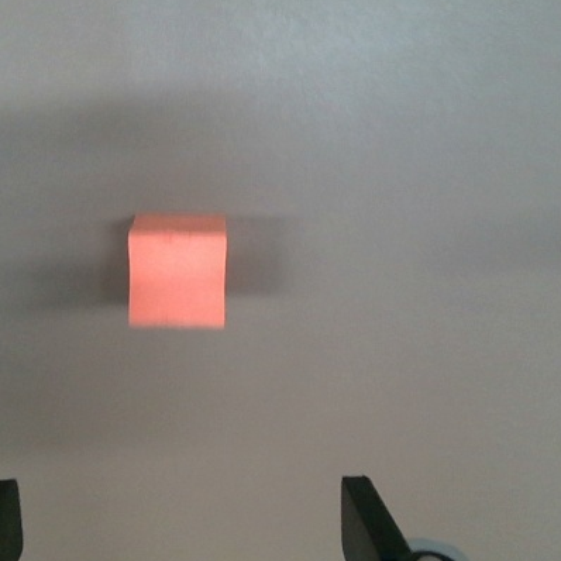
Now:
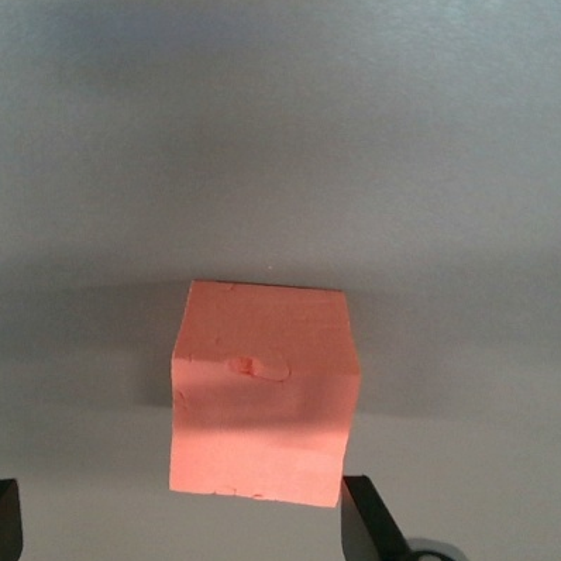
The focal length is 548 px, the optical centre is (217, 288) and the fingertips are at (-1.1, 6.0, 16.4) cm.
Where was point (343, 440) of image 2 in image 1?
[222, 281]
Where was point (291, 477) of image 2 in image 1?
[196, 306]
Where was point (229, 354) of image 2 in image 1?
[159, 236]
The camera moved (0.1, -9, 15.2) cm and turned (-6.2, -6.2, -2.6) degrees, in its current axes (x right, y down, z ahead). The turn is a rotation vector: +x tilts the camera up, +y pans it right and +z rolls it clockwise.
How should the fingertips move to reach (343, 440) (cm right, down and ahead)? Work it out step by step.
Same point in image 1: (222, 281)
Lens distortion: small
Without the rotation = (222, 281) rotated by (6.2, 6.2, 2.6) degrees = (284, 223)
Shift in y = 223 - 440 = -217 px
Pixels from centre = 223 - 288 = -65 px
Depth = (focal length * move down - pixels from centre * move ahead) / shift = (548 * (-9) - (-65) * 15.2) / (-217) = (-4932 - (-988)) / (-217) = -3944 / (-217) = 18.2 cm
Right of the camera = (x - centre x) * depth / focal length = (343 - 217) * 18.2 / 548 = 4.2 cm
Down from the camera = (y - centre y) * depth / focal length = (440 - 288) * 18.2 / 548 = 5.0 cm
Offset = (right, down, depth) - fingertips = (4.2, 5.0, 18.2) - (-1.1, 6.0, 16.4) = (5.3, -1.0, 1.8) cm
Between the fingers? no
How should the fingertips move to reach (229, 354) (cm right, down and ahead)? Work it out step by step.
Same point in image 1: (159, 236)
Lens distortion: small
Without the rotation = (159, 236) rotated by (6.2, 6.2, 2.6) degrees = (222, 174)
Shift in y = 174 - 354 = -180 px
Pixels from centre = 174 - 288 = -114 px
Depth = (focal length * move down - pixels from centre * move ahead) / shift = (548 * (-9) - (-114) * 15.2) / (-180) = (-4932 - (-1732.8)) / (-180) = -3199.2 / (-180) = 17.8 cm
Right of the camera = (x - centre x) * depth / focal length = (229 - 217) * 17.8 / 548 = 0.4 cm
Down from the camera = (y - centre y) * depth / focal length = (354 - 288) * 17.8 / 548 = 2.1 cm
Offset = (right, down, depth) - fingertips = (0.4, 2.1, 17.8) - (-1.1, 6.0, 16.4) = (1.5, -3.9, 1.4) cm
Between the fingers? no
